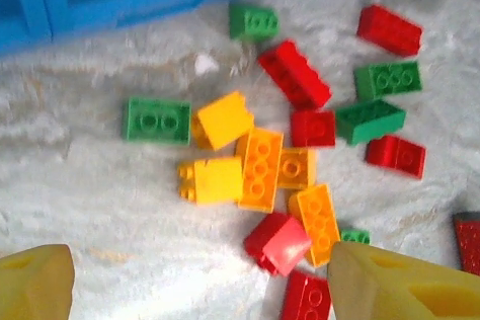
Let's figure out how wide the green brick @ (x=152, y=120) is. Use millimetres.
32
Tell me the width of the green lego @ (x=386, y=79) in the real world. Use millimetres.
29
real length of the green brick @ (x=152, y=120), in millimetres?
51
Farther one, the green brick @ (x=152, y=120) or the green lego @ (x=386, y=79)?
green lego
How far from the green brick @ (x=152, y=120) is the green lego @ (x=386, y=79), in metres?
0.232
